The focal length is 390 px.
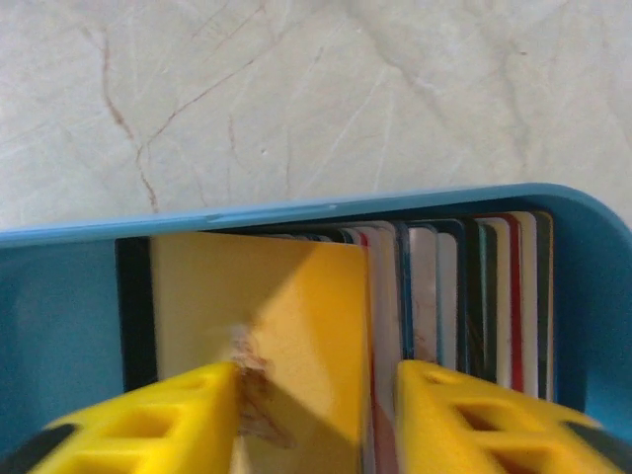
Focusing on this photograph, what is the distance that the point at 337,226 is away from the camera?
0.284 feet

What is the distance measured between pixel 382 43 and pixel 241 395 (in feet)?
0.36

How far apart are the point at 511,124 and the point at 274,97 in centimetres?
8.2

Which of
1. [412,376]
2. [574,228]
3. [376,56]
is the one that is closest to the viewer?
[412,376]

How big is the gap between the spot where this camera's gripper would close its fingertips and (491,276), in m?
0.05

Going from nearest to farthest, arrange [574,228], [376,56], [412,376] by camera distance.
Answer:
[412,376] → [574,228] → [376,56]

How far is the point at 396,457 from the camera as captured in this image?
9.1cm

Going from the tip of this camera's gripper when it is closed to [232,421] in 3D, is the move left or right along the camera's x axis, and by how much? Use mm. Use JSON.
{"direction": "left", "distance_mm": 18}

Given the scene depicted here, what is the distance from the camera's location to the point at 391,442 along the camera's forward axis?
92mm

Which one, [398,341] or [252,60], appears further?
[252,60]

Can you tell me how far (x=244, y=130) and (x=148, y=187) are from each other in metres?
0.03

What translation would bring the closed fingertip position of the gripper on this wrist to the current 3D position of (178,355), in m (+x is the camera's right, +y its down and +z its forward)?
(-0.034, -0.007, 0.001)

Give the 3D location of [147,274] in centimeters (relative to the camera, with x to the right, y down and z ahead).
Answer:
(-4.1, 0.9, 9.7)

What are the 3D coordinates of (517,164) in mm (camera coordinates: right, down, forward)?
(72, -26, 135)

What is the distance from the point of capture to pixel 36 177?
107 millimetres

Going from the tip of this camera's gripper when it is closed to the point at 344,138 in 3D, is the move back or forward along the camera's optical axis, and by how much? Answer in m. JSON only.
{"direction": "forward", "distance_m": 0.029}

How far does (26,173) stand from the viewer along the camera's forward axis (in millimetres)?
106

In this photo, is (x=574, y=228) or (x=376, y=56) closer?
(x=574, y=228)

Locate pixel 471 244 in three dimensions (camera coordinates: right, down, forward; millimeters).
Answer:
(38, 1, 91)

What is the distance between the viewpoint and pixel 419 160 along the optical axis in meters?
0.13

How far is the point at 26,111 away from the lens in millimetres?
104

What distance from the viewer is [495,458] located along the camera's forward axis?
0.191 feet

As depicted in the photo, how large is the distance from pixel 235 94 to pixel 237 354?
7.4 cm

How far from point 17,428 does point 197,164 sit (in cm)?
9.0

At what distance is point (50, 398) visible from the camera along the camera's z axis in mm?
109

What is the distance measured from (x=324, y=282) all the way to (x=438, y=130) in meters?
0.07
